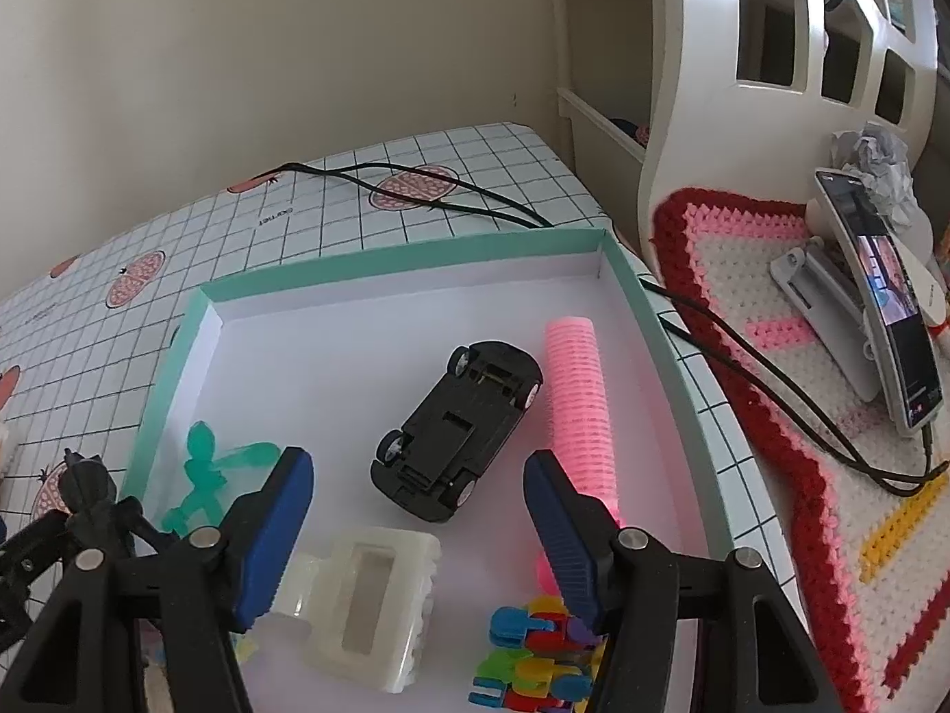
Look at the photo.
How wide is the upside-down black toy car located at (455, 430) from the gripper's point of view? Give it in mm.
about 34 mm
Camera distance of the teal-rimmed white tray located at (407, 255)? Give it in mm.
about 214 mm
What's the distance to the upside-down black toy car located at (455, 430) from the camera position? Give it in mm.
about 140 mm
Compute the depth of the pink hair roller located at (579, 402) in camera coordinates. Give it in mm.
about 141 mm
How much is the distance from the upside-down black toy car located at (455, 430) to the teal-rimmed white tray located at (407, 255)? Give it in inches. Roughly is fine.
about 4 in
